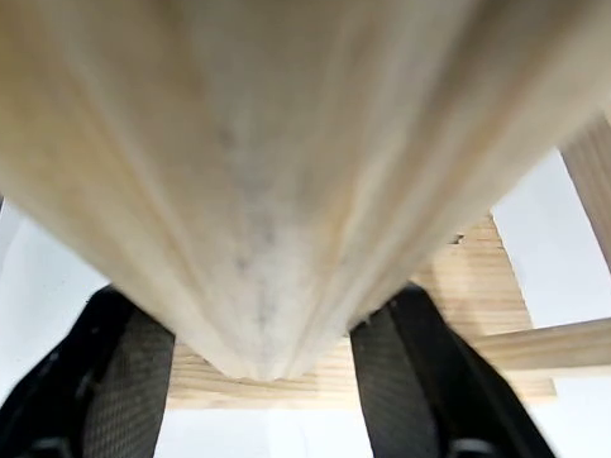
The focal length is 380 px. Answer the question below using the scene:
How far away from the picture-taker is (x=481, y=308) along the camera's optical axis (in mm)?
213

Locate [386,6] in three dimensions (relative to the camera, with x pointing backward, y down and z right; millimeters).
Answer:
(-37, -20, 7)

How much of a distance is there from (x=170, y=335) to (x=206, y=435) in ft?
0.52

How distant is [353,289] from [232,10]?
0.04 meters

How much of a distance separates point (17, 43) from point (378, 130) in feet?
0.12

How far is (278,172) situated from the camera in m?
0.05

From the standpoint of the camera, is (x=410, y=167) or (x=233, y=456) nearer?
(x=410, y=167)

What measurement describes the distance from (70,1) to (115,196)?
0.02 meters

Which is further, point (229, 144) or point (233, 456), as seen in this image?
point (233, 456)

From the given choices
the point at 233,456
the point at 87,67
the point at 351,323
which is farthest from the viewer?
the point at 233,456

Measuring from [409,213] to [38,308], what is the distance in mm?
260

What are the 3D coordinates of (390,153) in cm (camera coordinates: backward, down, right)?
(-4.7, -0.9, 1.0)

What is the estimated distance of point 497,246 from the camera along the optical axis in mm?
240

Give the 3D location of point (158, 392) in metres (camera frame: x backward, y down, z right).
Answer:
(-0.078, 0.035, -0.031)

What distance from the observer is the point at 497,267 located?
230 millimetres

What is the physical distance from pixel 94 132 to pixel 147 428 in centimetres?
5.9

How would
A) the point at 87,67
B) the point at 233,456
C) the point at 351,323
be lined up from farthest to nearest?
the point at 233,456
the point at 351,323
the point at 87,67

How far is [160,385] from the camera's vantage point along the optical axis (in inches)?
3.10

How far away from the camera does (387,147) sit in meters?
0.05

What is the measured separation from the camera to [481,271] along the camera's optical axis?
8.92 inches

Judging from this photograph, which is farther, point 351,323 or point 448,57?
point 351,323

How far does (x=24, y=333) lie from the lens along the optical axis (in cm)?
22.3

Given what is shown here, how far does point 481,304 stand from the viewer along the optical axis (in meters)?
0.21
